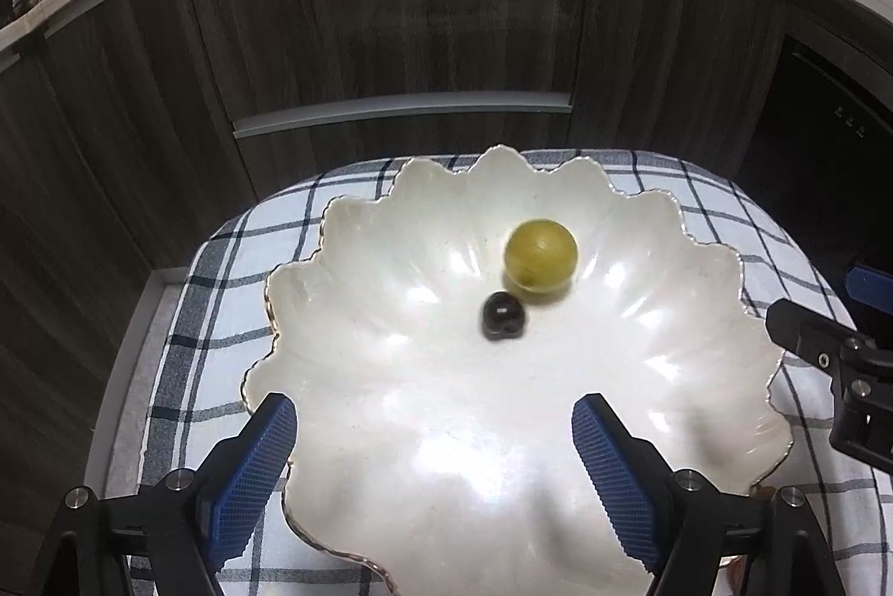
Comparing the round fruit at pixel (542, 250) and the small dark fruit at pixel (502, 309), the physically smaller object is the small dark fruit.
Looking at the image, the round fruit at pixel (542, 250) is positioned relative to the white scalloped bowl at pixel (436, 467) in this vertical direction: up.
The white scalloped bowl at pixel (436, 467) reaches the small dark fruit at pixel (502, 309) after moving, by the camera's directions, 0.039 metres to the right, 0.082 metres up and 0.037 metres forward.
